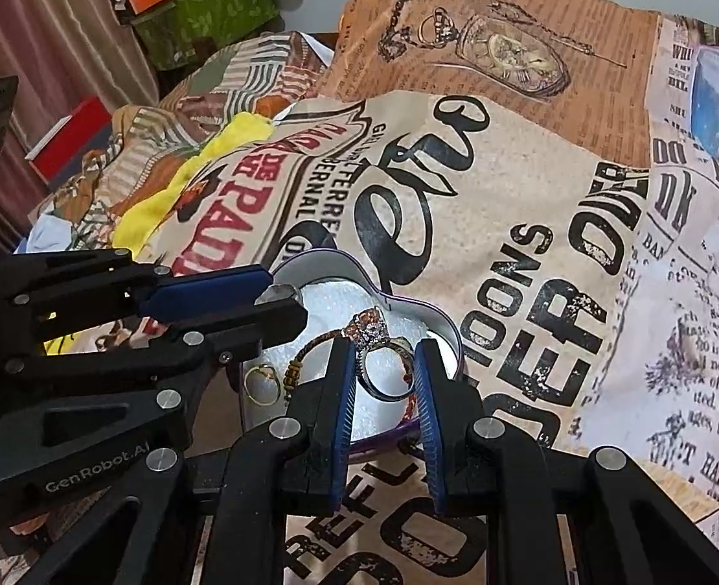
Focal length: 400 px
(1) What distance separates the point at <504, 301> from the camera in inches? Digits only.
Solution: 7.6
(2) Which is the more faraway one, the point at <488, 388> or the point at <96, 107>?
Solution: point at <96, 107>
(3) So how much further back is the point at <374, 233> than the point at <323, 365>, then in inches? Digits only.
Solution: 1.9
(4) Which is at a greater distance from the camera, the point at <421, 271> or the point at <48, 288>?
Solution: point at <421, 271>
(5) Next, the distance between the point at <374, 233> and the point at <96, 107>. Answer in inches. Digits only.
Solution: 43.3
